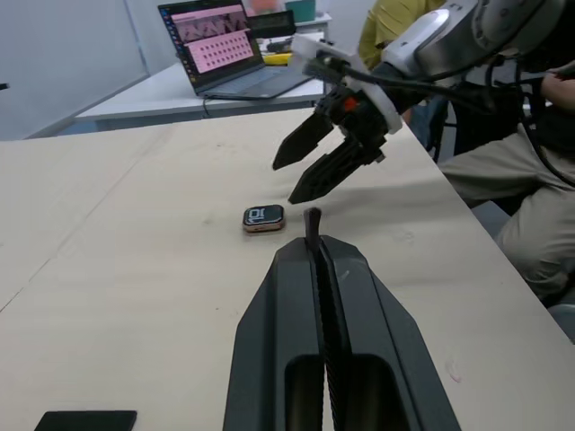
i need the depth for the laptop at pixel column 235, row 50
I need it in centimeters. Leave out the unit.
108.6
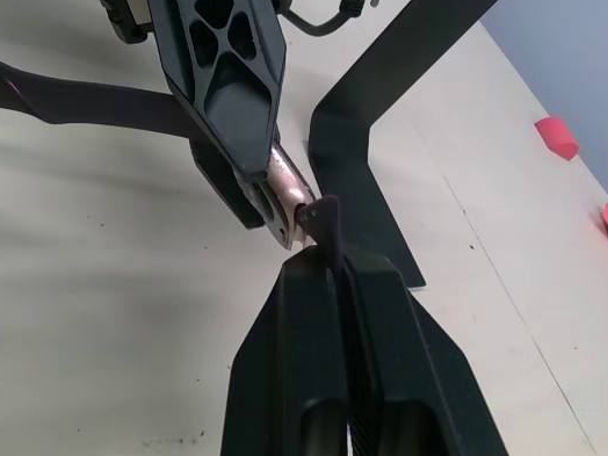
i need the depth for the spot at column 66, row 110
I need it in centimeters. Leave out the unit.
10.6
